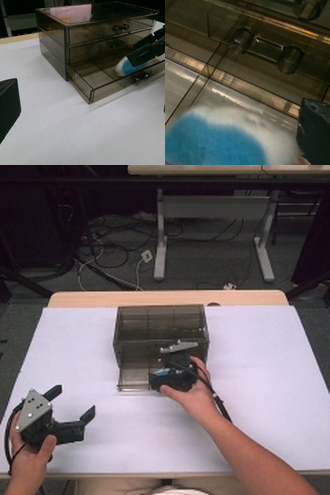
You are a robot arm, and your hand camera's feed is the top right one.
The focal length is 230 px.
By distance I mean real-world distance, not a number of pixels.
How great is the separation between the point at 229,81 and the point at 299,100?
0.05 metres

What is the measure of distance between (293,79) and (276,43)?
57mm

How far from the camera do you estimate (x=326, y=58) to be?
11.1 centimetres

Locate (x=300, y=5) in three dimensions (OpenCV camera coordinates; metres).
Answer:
(0.017, -0.026, 0.085)

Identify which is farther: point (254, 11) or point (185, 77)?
point (185, 77)

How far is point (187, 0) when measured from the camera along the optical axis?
120 mm

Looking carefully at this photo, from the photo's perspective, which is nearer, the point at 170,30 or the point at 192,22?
the point at 192,22

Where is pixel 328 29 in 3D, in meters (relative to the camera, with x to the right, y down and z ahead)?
(0.030, -0.020, 0.098)

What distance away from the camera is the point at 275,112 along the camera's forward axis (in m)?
0.15

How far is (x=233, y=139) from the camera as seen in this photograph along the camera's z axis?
0.07 metres

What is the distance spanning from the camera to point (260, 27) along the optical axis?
4.44 inches

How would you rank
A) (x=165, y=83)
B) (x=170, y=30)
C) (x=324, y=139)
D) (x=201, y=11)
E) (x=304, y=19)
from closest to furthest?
1. (x=324, y=139)
2. (x=304, y=19)
3. (x=201, y=11)
4. (x=165, y=83)
5. (x=170, y=30)

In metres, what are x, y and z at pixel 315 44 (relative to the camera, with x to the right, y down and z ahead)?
(0.028, -0.016, 0.107)

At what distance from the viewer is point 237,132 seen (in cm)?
7.2

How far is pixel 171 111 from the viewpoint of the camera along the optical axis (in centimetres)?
15.0

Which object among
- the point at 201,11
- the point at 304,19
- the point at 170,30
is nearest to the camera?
the point at 304,19

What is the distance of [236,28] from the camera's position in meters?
0.12

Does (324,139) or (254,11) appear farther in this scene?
(254,11)

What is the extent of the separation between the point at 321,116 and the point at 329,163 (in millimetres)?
15

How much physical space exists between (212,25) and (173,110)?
6.3cm

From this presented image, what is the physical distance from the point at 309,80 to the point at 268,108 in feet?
0.12

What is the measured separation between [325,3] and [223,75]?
9.4cm

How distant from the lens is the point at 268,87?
16.4 cm
